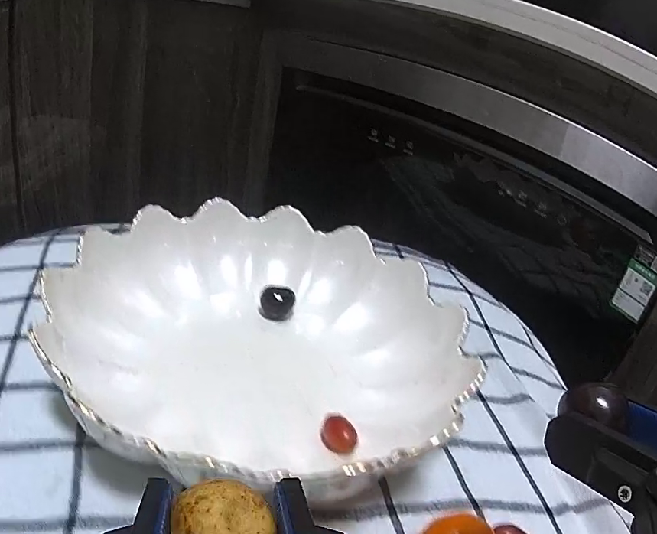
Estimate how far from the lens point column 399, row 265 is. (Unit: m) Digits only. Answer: 0.386
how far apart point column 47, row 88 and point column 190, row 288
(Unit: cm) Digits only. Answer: 31.1
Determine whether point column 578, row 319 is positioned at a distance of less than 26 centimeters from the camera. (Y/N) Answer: N
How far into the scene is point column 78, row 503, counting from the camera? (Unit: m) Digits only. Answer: 0.195
